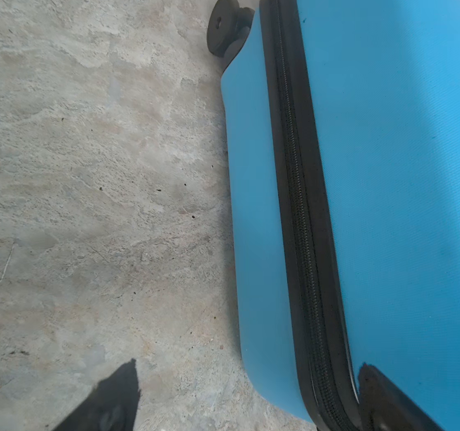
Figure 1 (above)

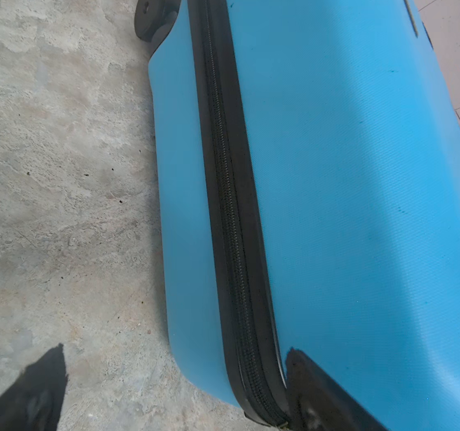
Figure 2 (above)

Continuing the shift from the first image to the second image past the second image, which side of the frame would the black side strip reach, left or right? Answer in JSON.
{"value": "left"}
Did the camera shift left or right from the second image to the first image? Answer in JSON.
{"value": "left"}
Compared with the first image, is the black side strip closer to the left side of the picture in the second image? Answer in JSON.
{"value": "yes"}
